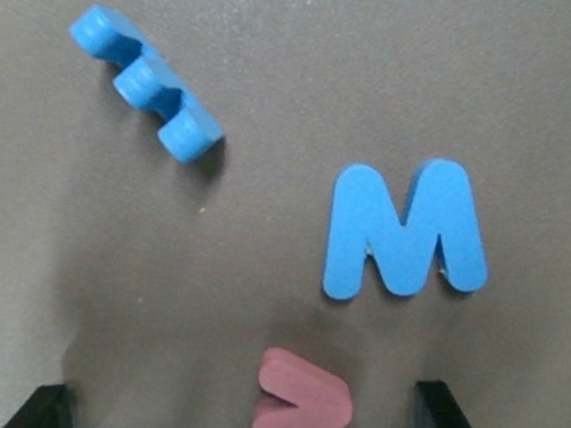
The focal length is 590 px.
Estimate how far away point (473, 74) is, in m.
0.139
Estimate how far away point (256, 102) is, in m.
0.140
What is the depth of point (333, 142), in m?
0.141
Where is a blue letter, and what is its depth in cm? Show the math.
Location: (438, 224)
Edges: (329, 233), (476, 224)
Span in pixels = √((476 - 329)² + (233 - 224)²) = 147 px
Physical span ≈ 3.4 cm
Depth = focal length × physical span / span in pixels = 590 × 3.4 / 147 = 13.6 cm
